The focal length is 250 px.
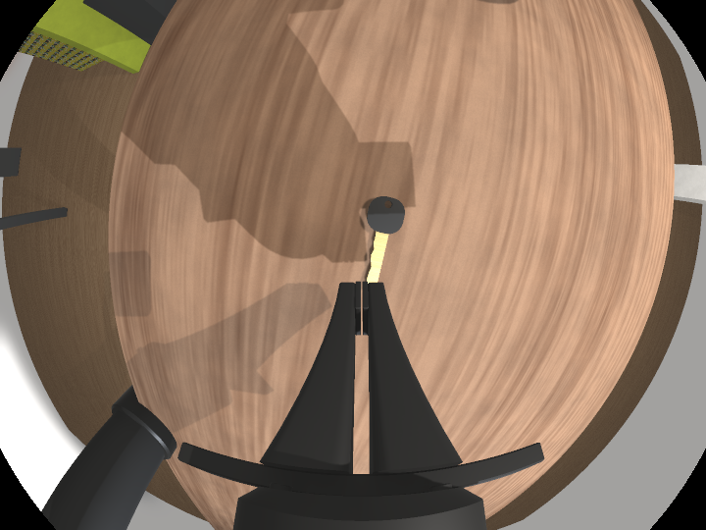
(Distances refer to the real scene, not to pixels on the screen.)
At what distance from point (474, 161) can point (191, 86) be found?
0.575 ft

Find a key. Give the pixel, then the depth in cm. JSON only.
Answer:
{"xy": [382, 228], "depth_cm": 12.2}

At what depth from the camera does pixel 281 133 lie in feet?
0.370

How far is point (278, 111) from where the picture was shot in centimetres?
11.0

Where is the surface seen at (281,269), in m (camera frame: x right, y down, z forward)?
(-0.038, 0.002, 0.130)

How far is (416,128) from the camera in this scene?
113 mm

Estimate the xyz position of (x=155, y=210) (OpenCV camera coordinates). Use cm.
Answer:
(-12.6, -3.5, 12.0)

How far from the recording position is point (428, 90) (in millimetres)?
107

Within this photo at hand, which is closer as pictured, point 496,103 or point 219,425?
point 496,103

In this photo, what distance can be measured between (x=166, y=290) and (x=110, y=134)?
1358mm

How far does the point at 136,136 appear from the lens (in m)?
0.107

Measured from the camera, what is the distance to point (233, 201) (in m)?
0.121

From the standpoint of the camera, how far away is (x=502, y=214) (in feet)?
0.405

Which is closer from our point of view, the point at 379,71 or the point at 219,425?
the point at 379,71

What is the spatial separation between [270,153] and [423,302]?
117 mm

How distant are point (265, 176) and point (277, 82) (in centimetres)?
5.5

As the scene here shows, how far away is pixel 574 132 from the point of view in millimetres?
108

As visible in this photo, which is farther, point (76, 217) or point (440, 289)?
point (76, 217)
